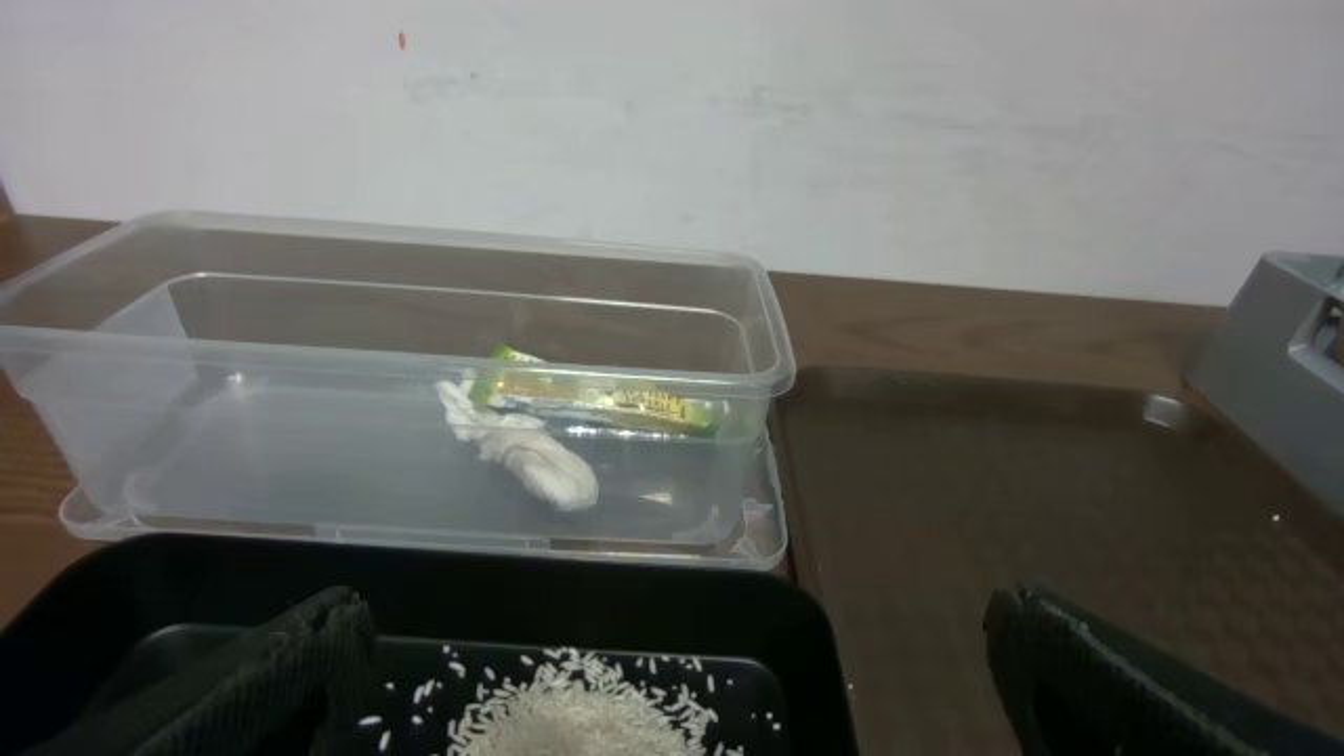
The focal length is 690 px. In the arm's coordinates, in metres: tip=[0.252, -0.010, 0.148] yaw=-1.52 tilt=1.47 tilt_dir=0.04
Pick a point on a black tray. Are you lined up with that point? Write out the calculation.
Black tray: pixel (156, 599)
Going straight down, the gripper lands: below the image
Gap right in the image ≈ -0.185 m
Gap up in the image ≈ 0.113 m
Image right, in the arm's axes = (cos(yaw), sin(yaw)) = (cos(-1.52), sin(-1.52)) = (0.051, -0.999)
Image up, in the arm's axes = (-sin(yaw), cos(yaw)) = (0.999, 0.051)
Move = gap right * image right + gap up * image up = -0.185 * (0.051, -0.999) + 0.113 * (0.999, 0.051) = (0.103, 0.191) m
Goal = tip + move = (0.252, -0.010) + (0.103, 0.191) = (0.355, 0.181) m
Distance to move = sqrt(0.103^2 + 0.191^2) = 0.217 m
Lined up (within 0.02 m)? 0.217 >= 0.02, so no
